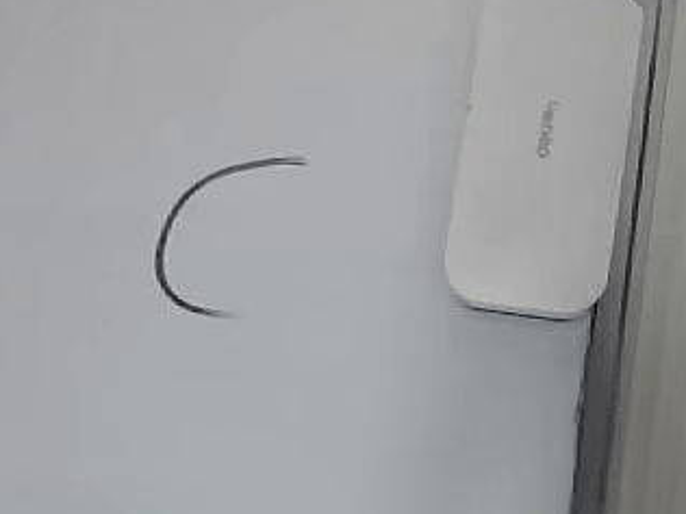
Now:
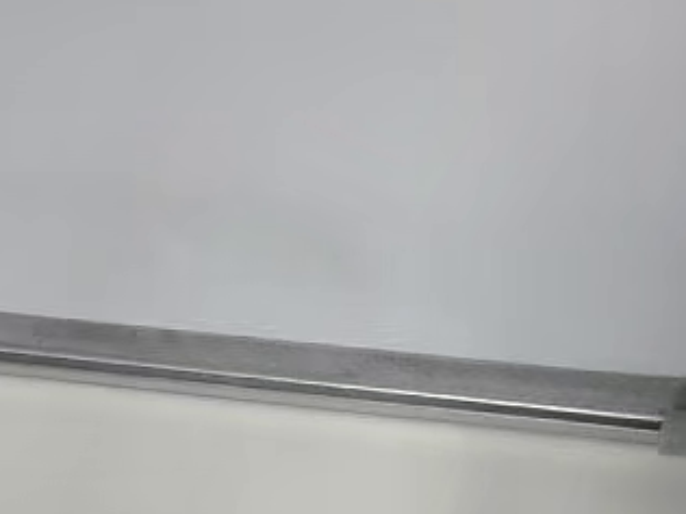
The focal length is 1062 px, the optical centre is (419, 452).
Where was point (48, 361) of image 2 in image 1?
out of view
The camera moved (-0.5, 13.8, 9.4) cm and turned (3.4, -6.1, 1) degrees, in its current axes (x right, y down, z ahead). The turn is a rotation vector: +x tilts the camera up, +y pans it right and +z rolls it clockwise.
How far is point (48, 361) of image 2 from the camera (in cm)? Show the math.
Same point in image 1: out of view, so can't triangulate
Depth by eye ≈ 33.2 cm
